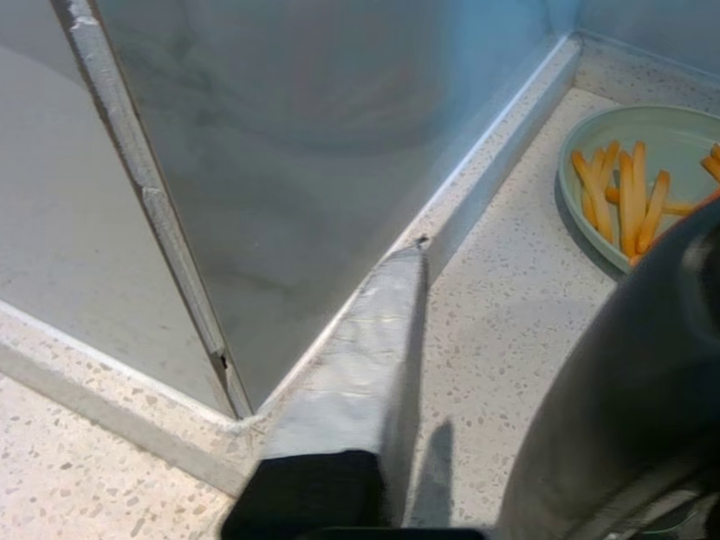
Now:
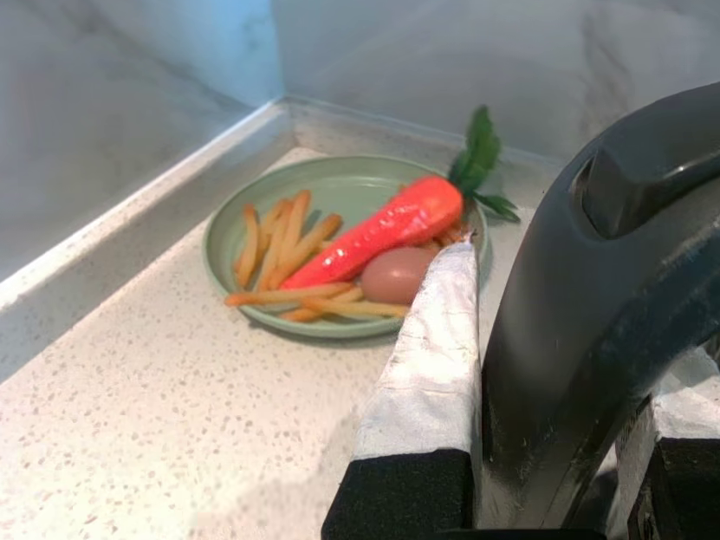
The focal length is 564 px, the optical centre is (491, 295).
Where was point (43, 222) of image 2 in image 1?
[442, 156]
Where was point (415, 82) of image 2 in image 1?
out of view
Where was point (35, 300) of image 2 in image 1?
[434, 243]
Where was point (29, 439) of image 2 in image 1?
[454, 395]
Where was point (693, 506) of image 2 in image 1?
on the gripper
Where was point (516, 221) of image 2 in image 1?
out of view
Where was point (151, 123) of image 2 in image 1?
[510, 52]
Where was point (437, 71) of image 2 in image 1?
out of view
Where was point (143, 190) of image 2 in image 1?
[492, 126]
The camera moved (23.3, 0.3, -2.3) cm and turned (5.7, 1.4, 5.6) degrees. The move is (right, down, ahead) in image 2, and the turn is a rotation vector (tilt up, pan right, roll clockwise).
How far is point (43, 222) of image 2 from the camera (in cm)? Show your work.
Match in image 1: (442, 156)
Lens distortion: too large to triangulate
Estimated depth: about 33.8 cm
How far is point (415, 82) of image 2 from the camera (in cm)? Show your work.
Match in image 1: out of view, so can't triangulate
Estimated depth: about 43.9 cm
